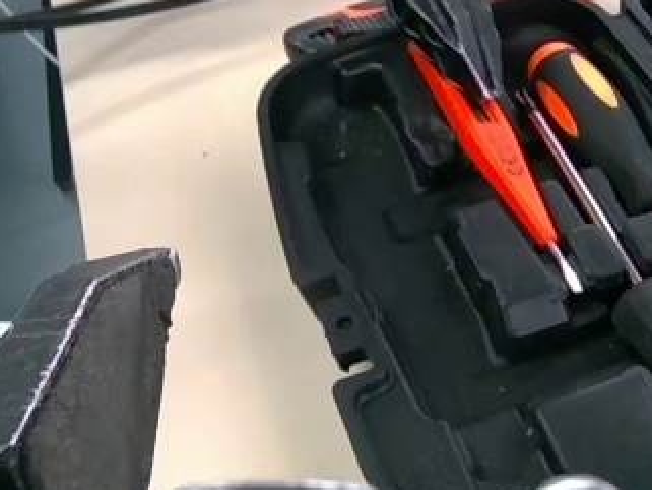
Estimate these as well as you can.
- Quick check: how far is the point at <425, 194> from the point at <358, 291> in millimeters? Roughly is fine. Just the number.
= 57
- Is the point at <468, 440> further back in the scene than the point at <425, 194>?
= No
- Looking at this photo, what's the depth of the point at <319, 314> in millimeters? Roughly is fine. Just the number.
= 238
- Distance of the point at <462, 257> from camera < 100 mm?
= No
